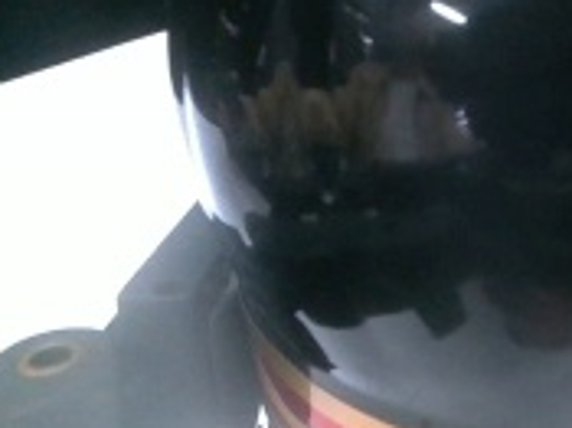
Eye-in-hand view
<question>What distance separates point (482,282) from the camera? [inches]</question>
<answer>2.0 in.</answer>
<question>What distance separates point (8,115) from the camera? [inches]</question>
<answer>16.5 in.</answer>
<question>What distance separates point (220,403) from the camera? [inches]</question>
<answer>3.2 in.</answer>
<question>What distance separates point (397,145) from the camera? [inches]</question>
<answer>1.9 in.</answer>
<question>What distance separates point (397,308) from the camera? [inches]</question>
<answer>2.2 in.</answer>
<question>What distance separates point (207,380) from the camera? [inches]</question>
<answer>3.1 in.</answer>
